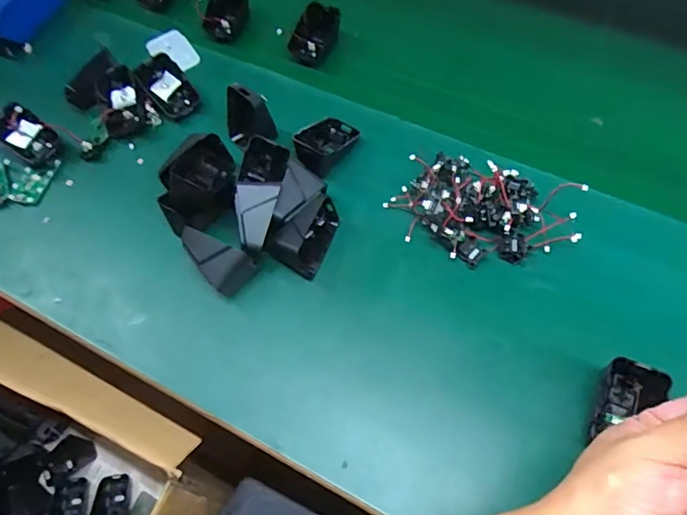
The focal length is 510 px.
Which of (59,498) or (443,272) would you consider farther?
(59,498)

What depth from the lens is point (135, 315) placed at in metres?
0.459

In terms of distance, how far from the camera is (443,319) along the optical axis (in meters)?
0.440

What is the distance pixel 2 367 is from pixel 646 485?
1.945 feet

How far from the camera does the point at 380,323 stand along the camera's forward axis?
448 mm

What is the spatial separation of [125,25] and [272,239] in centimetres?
43.5

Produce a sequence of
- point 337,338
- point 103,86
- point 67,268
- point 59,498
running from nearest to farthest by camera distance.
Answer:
point 337,338, point 67,268, point 103,86, point 59,498

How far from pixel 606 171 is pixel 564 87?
0.345 feet

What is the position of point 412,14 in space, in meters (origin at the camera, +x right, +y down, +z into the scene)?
(0.088, -0.309, 0.641)

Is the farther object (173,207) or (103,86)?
(103,86)

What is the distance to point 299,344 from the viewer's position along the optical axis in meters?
0.445

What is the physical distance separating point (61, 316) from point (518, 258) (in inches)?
16.09

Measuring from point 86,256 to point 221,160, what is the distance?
0.157 m

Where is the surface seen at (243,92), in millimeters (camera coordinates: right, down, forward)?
(-94, -155, 481)

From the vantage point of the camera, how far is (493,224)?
0.453 meters

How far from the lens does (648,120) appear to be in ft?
1.715

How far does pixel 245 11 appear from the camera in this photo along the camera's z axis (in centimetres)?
61.7

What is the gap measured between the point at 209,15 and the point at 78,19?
177 mm

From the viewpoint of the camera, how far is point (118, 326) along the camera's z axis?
45.3cm

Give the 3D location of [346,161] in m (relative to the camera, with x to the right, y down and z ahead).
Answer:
(0.003, -0.096, 0.512)

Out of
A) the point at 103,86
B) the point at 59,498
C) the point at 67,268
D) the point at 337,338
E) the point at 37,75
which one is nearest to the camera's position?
the point at 337,338

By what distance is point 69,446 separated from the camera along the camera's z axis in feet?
2.339

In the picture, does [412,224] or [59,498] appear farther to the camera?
[59,498]
